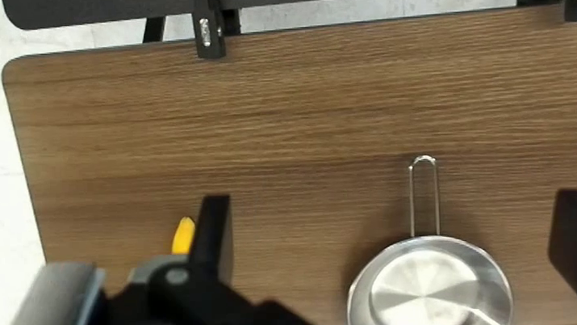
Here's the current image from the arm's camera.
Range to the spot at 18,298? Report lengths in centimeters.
137.7

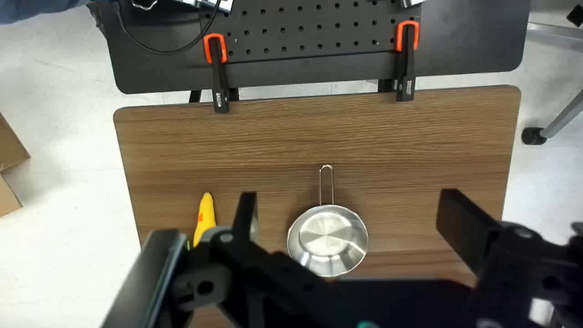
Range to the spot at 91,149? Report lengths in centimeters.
126.0

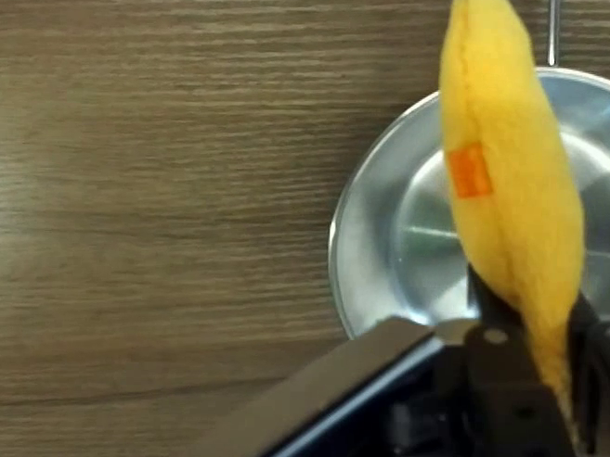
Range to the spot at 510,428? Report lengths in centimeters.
9.1

